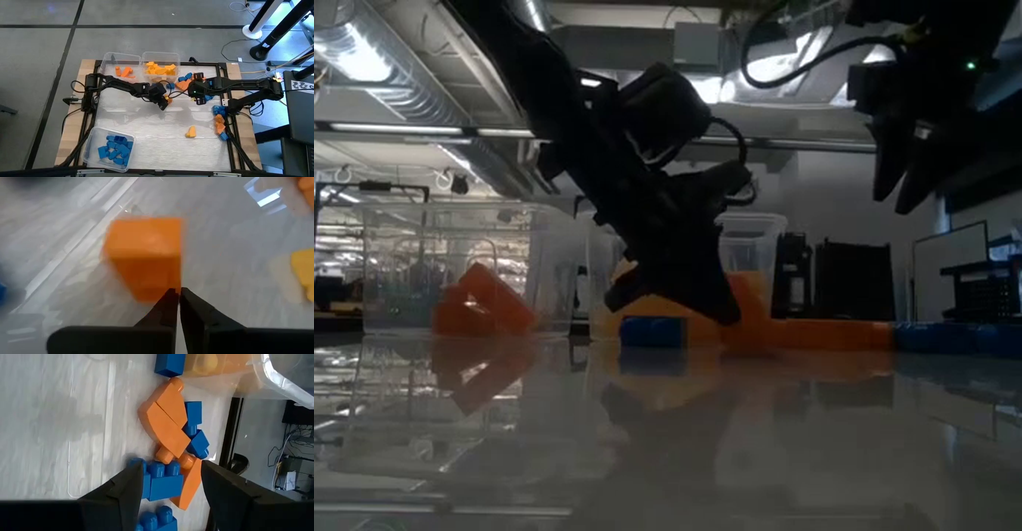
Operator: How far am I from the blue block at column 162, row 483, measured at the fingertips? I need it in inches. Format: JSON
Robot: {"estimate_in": 6.0}
